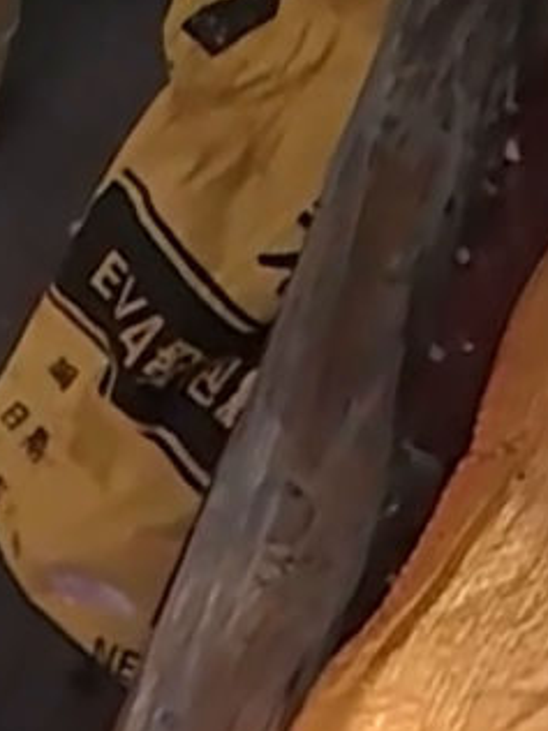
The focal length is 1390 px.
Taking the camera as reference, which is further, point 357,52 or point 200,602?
point 357,52

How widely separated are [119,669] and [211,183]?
37.9 centimetres

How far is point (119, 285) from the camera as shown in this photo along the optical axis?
1.019 metres

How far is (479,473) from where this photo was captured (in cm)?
34.0

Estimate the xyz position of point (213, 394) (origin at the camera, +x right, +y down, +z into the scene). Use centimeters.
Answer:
(-4.7, 2.2, 108.1)

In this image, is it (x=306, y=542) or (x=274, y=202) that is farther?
(x=274, y=202)

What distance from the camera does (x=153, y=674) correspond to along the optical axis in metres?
0.330

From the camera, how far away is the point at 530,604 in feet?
1.016

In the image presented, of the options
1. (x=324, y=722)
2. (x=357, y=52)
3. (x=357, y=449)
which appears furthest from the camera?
(x=357, y=52)

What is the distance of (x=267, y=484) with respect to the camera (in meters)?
0.366

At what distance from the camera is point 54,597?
1083 millimetres

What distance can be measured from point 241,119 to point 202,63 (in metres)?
0.052

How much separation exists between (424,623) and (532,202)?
20.6 cm

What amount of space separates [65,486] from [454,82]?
2.143 feet

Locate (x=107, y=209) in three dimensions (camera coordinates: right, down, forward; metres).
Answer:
(-0.125, -0.117, 1.038)

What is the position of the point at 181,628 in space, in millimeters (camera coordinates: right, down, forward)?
(-22, 62, 339)

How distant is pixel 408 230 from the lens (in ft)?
1.418

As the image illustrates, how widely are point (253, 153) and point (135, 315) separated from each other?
5.94 inches

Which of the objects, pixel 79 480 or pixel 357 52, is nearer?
pixel 357 52

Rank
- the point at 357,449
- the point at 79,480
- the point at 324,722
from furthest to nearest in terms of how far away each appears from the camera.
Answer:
the point at 79,480 > the point at 357,449 > the point at 324,722

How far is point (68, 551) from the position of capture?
41.70 inches

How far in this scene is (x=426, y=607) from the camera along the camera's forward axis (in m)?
0.310

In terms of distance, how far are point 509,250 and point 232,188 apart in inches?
19.91
